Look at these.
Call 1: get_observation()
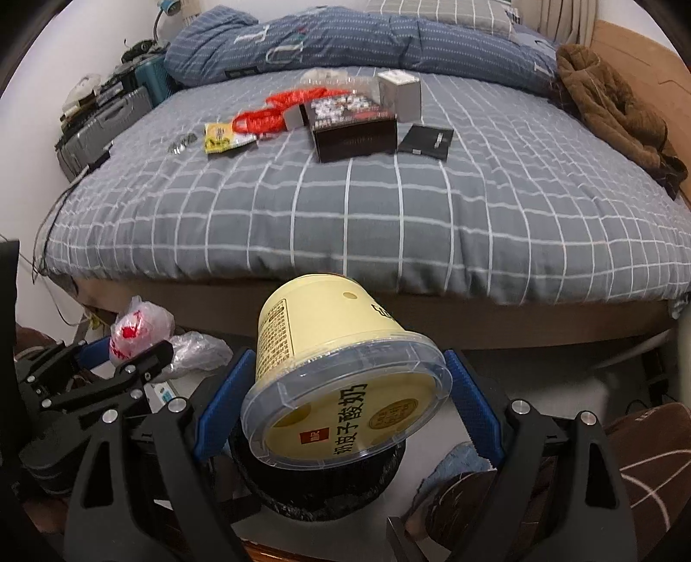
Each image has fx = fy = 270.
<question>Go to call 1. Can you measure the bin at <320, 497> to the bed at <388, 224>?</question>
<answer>406 millimetres.</answer>
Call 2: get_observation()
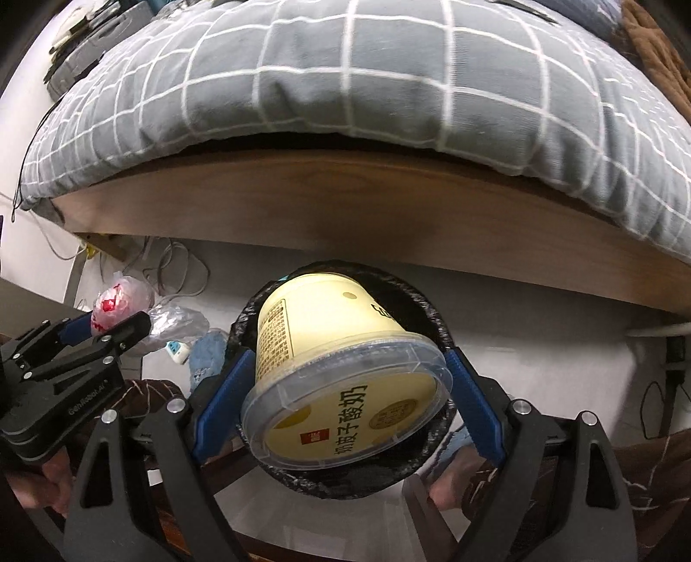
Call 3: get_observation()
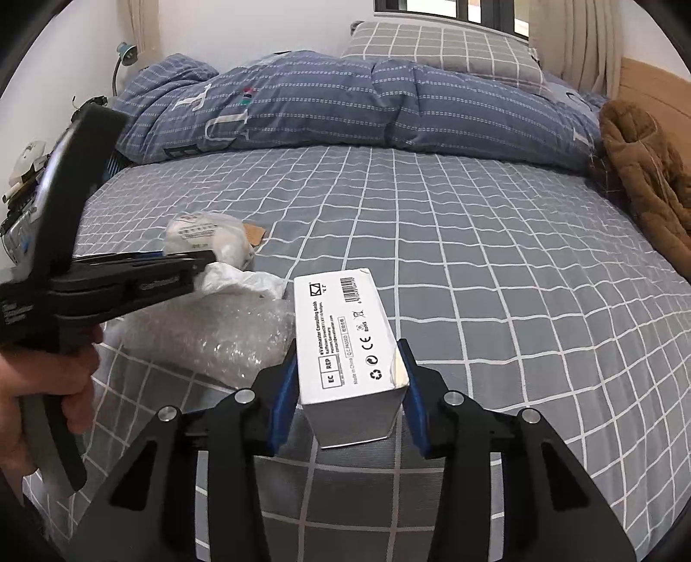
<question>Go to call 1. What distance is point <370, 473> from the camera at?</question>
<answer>345 millimetres.</answer>
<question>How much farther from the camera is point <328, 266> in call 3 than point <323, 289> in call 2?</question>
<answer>141 millimetres.</answer>
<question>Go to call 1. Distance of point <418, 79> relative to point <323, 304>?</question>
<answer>385 millimetres.</answer>
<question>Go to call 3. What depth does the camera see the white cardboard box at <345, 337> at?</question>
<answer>104 millimetres.</answer>
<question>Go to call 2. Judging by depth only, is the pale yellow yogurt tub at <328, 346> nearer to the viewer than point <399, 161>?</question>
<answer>Yes.</answer>
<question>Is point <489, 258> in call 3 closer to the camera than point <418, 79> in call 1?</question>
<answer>Yes.</answer>
